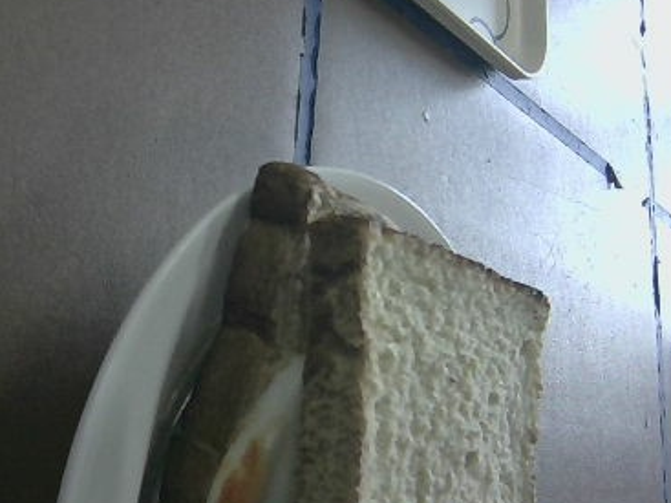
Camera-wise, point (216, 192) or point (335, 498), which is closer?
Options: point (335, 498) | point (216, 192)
point (335, 498)
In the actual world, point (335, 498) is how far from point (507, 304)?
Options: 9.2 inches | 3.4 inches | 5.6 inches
3.4 inches
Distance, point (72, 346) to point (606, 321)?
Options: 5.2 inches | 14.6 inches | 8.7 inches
14.6 inches
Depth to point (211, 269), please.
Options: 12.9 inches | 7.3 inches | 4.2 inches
7.3 inches
